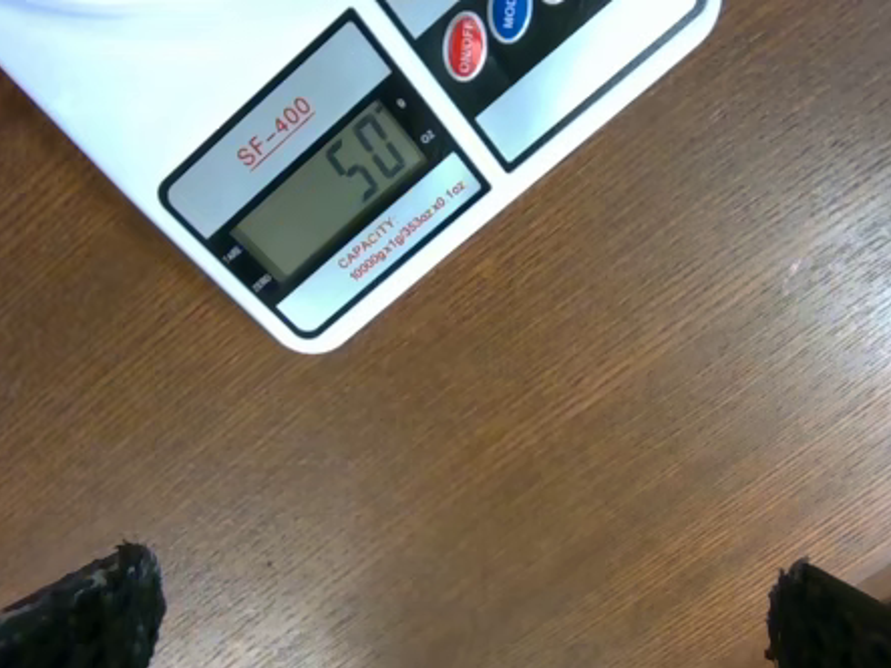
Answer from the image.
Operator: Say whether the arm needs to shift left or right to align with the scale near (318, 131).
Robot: Left.
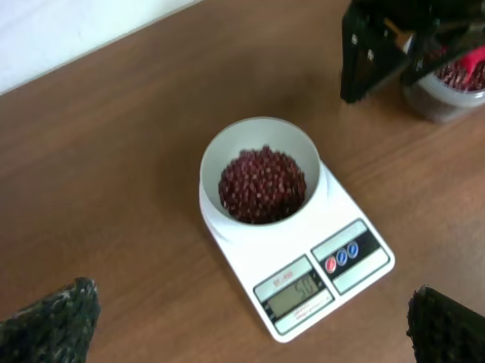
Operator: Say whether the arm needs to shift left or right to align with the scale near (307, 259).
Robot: Right.
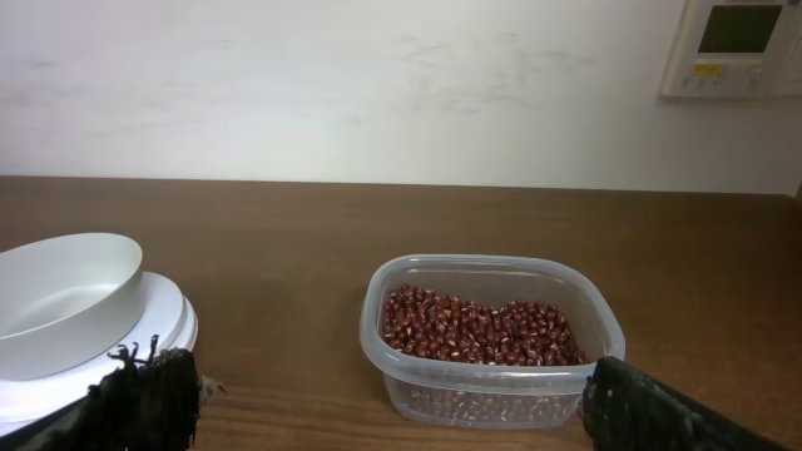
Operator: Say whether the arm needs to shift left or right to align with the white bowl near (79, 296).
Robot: Left.
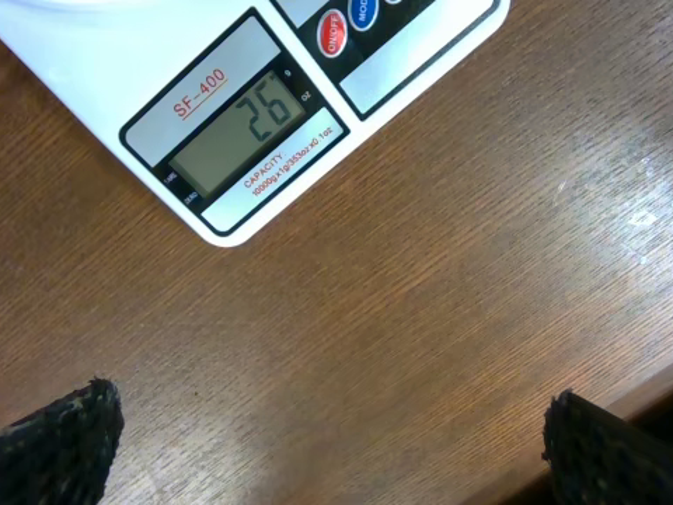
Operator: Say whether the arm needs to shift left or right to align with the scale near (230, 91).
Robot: Left.
